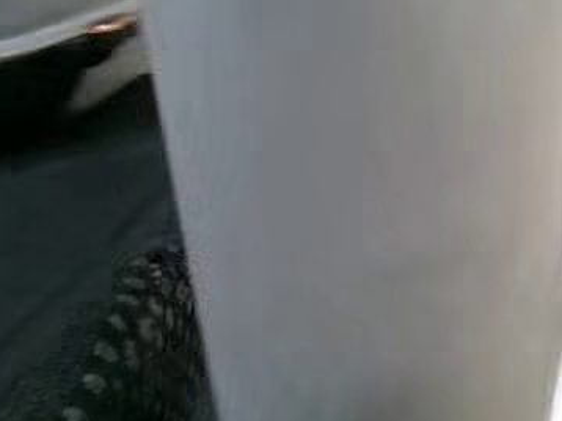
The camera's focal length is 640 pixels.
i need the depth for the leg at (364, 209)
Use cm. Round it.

Somewhere near 6 cm.

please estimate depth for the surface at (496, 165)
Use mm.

The camera is 60 mm from the surface at (496, 165).

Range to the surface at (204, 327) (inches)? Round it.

Roughly 3 in.

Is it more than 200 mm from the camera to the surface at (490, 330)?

no

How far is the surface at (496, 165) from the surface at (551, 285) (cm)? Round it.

The distance is about 2 cm.

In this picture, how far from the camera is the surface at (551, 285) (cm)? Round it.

I'd estimate 7 cm.

